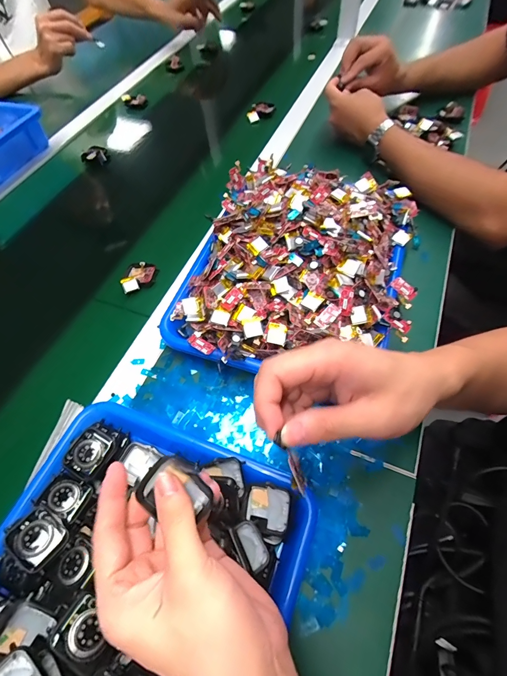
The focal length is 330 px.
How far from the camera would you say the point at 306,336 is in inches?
12.74

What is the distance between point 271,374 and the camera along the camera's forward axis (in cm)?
20.5

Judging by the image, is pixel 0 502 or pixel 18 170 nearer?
pixel 0 502

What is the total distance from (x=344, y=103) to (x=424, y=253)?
298mm

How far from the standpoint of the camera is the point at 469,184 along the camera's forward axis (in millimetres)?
420

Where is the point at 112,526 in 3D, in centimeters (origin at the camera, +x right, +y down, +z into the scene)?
(-8.7, 11.7, 20.5)

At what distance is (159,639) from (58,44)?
3.366 feet

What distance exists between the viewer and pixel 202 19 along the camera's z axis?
2.689 ft

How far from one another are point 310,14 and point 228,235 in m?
2.324

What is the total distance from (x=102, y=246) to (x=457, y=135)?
3.583ft

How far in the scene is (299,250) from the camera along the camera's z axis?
14.50 inches

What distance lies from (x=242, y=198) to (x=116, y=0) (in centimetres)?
85.2

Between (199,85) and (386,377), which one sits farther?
(199,85)

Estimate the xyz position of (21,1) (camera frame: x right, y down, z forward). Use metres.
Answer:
(-0.579, -0.842, 0.828)

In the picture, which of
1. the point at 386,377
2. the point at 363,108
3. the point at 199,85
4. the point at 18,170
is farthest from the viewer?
the point at 199,85

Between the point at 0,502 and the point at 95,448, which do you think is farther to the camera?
the point at 0,502

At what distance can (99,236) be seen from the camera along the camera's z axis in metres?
1.190

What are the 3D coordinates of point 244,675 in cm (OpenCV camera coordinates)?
(-0.4, 16.1, 15.8)

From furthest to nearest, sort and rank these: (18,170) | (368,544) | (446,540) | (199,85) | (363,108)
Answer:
1. (199,85)
2. (18,170)
3. (363,108)
4. (446,540)
5. (368,544)

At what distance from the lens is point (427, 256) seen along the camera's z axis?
1.491ft

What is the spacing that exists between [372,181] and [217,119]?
85.8cm

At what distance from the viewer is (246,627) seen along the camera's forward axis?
0.555ft

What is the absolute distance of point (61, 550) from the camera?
266 mm
